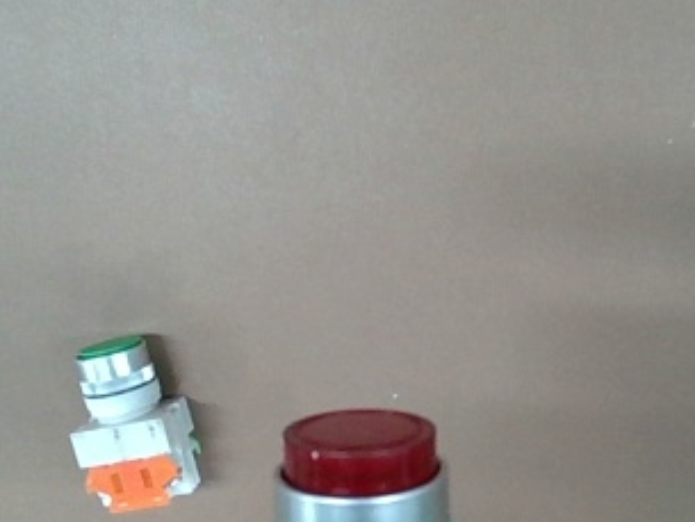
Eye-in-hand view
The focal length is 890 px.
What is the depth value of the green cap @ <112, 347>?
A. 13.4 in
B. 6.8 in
A
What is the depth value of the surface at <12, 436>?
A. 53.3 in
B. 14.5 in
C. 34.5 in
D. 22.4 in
B
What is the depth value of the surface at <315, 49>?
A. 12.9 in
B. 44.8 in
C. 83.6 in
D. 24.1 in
A
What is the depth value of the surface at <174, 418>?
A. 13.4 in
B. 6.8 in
A
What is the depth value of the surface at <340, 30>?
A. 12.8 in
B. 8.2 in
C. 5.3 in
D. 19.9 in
A
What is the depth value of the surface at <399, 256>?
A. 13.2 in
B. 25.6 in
A
